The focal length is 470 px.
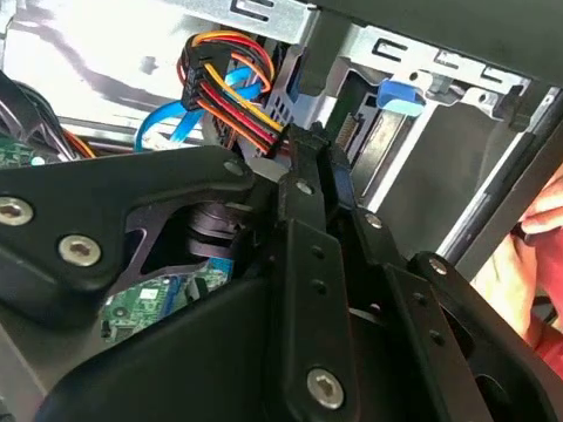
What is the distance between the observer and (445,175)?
24.1cm

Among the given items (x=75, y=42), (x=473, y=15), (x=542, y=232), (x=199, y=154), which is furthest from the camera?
(x=542, y=232)

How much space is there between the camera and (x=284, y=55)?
21.4 cm

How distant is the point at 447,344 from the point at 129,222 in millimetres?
63

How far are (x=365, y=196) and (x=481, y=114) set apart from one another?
7.3cm

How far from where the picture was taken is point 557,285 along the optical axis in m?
0.685

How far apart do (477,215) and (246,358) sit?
0.167 meters

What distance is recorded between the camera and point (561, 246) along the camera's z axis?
662 mm

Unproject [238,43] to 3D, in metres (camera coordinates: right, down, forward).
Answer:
(-0.017, -0.068, 0.186)

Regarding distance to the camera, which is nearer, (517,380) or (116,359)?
(116,359)

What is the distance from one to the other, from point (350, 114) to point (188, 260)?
9.6 cm

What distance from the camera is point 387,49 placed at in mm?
143

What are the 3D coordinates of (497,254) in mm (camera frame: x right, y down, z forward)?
(223, 45, 483)

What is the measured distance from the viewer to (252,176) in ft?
0.382

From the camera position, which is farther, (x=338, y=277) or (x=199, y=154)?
(x=199, y=154)

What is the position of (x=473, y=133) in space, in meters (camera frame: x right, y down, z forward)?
(0.094, -0.038, 0.225)

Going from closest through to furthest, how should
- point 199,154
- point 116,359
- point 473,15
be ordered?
point 116,359 < point 199,154 < point 473,15

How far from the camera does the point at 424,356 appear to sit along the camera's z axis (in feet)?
0.264

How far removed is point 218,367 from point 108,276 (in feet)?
0.071

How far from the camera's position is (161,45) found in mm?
287

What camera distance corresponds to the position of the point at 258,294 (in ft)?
0.287

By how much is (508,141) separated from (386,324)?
134mm

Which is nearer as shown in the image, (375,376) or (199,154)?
(375,376)
